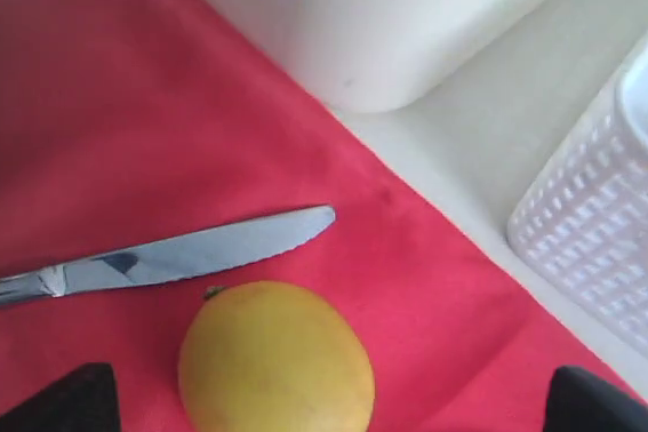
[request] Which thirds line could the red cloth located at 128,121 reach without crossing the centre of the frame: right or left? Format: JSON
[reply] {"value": "left"}
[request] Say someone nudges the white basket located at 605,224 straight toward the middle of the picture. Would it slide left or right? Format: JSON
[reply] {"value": "left"}
